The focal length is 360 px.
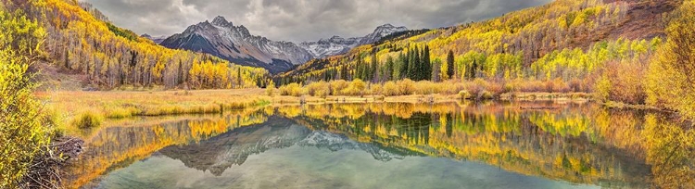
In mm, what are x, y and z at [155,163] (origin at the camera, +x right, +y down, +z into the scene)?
(-8185, 2939, 15281)

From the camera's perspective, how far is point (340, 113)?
145 feet

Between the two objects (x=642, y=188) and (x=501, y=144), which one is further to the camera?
(x=501, y=144)

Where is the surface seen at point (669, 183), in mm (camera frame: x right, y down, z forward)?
(10063, 2795, 11219)

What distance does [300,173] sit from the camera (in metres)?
13.6

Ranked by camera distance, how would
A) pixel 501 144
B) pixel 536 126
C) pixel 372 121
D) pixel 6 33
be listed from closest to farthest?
1. pixel 6 33
2. pixel 501 144
3. pixel 536 126
4. pixel 372 121

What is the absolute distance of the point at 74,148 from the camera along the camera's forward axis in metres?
15.3

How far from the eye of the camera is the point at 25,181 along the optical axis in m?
9.18

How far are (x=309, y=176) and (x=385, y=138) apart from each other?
1080 centimetres

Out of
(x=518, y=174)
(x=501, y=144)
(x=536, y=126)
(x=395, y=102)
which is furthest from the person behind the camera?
(x=395, y=102)

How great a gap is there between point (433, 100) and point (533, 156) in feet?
190

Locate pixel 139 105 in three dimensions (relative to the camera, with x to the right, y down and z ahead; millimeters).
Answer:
(-22546, 1155, 38906)

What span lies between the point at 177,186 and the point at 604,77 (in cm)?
5713

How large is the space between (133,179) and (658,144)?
78.9ft

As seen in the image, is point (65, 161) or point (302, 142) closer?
point (65, 161)

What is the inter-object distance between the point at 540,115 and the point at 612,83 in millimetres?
20772

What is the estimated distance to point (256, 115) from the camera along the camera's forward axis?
4119 centimetres

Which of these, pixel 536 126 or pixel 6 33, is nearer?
pixel 6 33

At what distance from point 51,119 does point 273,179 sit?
10154 millimetres

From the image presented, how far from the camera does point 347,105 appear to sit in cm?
6172

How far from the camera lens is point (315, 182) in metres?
12.0

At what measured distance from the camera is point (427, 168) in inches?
567

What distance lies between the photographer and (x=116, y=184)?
11695 millimetres
